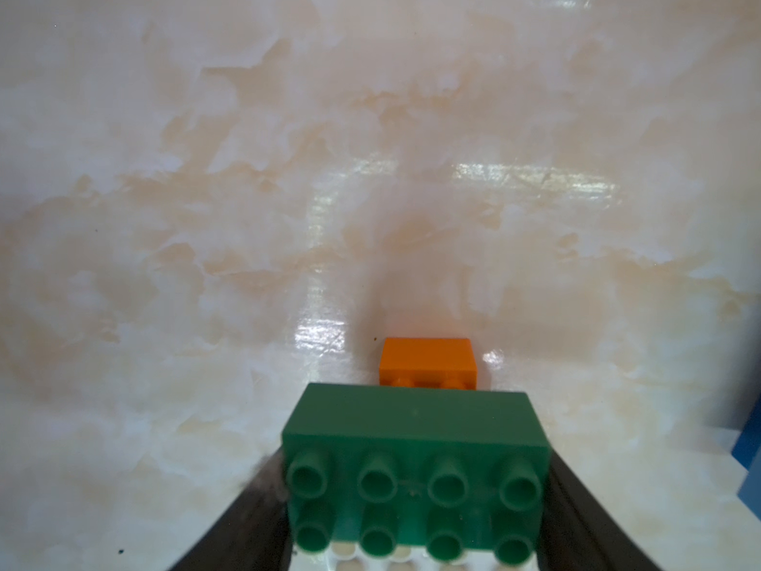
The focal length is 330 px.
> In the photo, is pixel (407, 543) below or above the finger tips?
below
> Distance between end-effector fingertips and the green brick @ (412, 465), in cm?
2.8 cm
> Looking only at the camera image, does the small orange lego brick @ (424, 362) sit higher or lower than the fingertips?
higher
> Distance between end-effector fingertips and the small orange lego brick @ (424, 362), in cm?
2.7 cm
